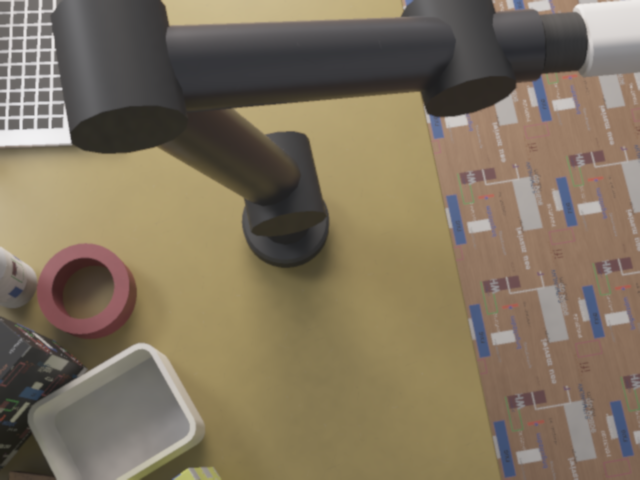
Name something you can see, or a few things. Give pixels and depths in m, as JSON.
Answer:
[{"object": "bin", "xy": [117, 419], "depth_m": 1.090}]

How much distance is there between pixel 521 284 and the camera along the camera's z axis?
187.1cm

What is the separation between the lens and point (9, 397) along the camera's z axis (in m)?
0.935

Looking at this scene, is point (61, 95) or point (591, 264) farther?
point (591, 264)

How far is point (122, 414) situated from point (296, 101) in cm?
54.3

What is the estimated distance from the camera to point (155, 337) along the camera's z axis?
1118 millimetres

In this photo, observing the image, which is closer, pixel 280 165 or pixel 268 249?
pixel 280 165

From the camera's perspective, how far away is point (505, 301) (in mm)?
1863

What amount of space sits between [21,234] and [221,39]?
1.970 feet

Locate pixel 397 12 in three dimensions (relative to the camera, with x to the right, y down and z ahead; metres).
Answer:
(0.106, -0.311, 1.225)

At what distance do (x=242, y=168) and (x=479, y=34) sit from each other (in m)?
0.239

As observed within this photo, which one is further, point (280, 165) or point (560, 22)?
point (280, 165)

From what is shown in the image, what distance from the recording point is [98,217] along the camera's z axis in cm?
115.5

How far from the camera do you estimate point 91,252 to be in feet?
3.591

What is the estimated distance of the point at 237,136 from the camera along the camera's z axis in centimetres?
77.7

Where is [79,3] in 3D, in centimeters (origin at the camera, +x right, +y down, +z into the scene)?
(-16.5, -16.2, 61.4)

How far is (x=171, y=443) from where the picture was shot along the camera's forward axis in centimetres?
108.3

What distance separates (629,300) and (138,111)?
1488mm
